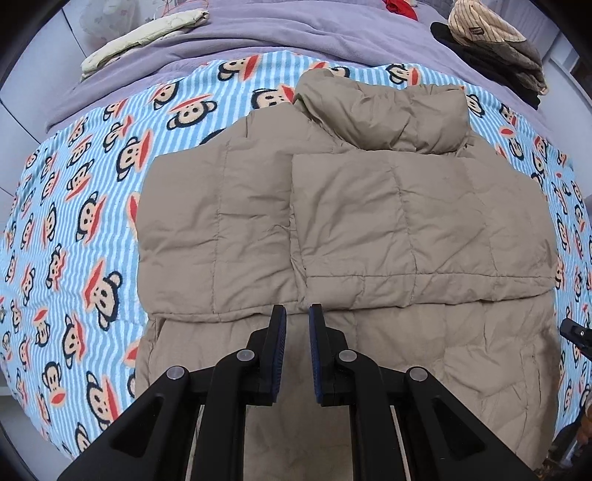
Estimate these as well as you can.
estimated depth of the spot at pixel (323, 180) (centimetres): 18.4
the spot at pixel (103, 208) camera range (centimetres): 22.2
the spot at pixel (387, 158) depth estimate (centimetres): 19.0
farther target (the spot at pixel (370, 66), the spot at pixel (301, 249)): spot at pixel (370, 66)
distance camera to the large tan puffer jacket located at (352, 229) (centimetres): 17.9
the spot at pixel (174, 258) distance from viewpoint (centimetres): 17.6
